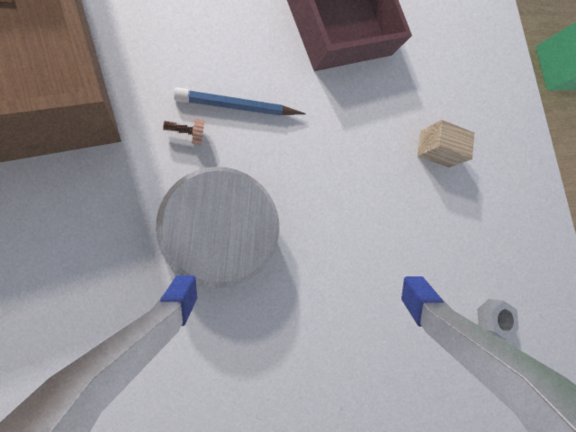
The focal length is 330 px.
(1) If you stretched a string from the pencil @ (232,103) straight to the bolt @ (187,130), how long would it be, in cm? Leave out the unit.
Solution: 4.4
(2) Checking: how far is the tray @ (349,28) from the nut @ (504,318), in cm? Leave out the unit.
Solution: 32.5
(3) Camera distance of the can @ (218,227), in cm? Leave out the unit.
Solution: 22.6
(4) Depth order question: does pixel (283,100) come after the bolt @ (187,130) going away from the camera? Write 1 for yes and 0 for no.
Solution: 1
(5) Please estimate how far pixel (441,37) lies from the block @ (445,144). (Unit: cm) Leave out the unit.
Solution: 14.5
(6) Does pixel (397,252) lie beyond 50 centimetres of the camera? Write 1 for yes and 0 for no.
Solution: 0
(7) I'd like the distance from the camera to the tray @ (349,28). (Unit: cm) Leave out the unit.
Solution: 32.4
